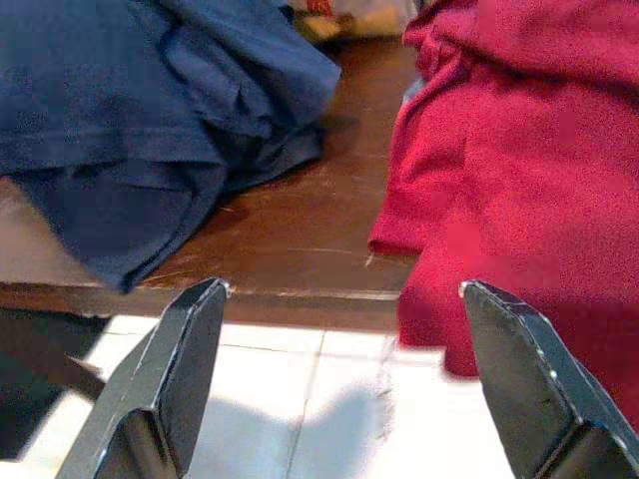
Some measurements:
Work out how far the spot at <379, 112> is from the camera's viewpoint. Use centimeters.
36.4 cm

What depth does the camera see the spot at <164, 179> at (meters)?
0.302 m

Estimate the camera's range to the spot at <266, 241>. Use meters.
0.287 m

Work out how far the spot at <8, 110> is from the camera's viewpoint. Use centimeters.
25.8 cm

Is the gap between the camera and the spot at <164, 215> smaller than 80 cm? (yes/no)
yes

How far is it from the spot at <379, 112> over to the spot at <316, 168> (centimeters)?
8.5 cm

